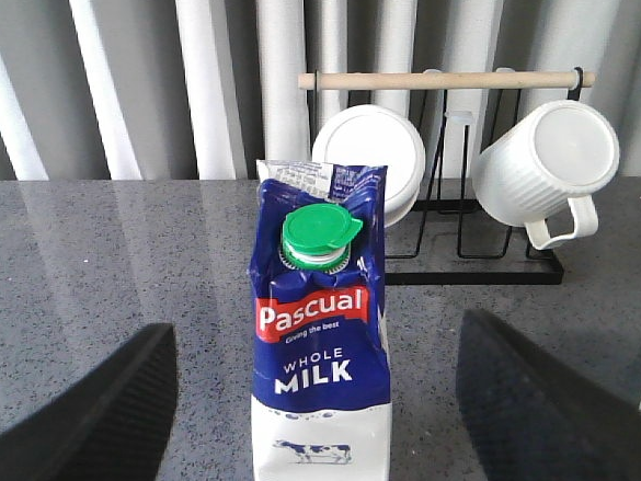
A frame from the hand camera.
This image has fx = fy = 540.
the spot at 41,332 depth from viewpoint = 45.0 cm
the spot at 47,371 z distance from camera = 41.6 cm
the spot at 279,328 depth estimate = 22.6 cm
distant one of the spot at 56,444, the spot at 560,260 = the spot at 560,260
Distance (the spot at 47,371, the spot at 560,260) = 45.9 cm
